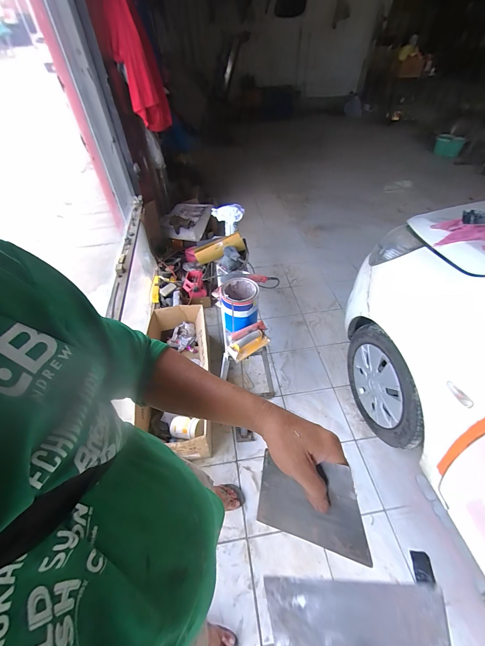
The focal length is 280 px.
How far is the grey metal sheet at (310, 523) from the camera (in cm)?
34.0
